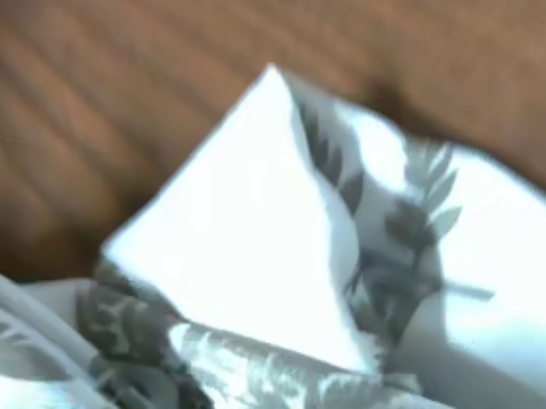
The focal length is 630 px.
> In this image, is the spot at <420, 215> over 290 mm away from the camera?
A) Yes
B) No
B
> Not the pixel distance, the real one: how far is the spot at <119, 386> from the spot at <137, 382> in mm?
3 mm
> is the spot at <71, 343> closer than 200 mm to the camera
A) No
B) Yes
B
